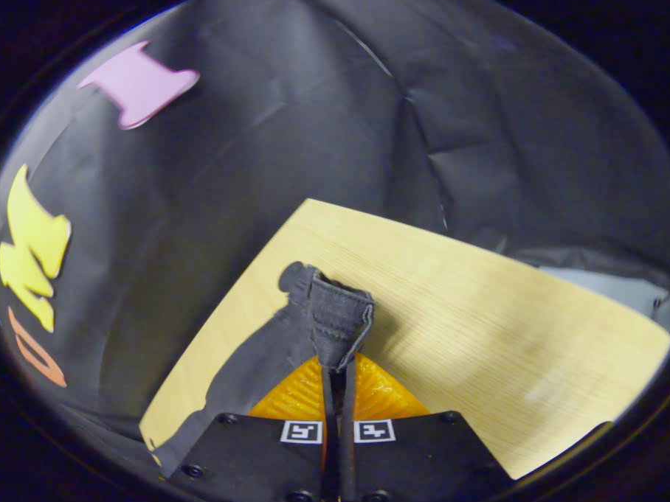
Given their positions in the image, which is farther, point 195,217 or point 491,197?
point 491,197

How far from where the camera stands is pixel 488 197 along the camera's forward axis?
657mm

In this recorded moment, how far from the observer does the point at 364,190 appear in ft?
1.825

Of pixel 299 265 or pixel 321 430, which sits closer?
pixel 321 430

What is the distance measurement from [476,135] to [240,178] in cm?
62.5

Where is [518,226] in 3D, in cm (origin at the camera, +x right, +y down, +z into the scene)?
(67.2, -11.0, 67.4)

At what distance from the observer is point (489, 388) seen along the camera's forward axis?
0.356ft

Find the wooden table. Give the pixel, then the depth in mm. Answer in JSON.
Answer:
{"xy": [491, 312], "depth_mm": 144}

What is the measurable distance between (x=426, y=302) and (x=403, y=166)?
0.545 meters

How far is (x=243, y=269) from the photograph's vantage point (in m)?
0.439

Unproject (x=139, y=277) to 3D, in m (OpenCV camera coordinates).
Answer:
(-0.351, 0.050, 0.315)

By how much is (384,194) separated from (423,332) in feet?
1.643

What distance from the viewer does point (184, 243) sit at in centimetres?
35.4

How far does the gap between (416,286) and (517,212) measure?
28.93 inches

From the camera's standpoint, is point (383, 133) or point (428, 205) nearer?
point (383, 133)

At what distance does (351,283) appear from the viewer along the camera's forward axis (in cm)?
25.7

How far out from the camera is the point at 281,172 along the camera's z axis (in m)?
0.413

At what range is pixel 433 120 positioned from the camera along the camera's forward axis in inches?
21.00
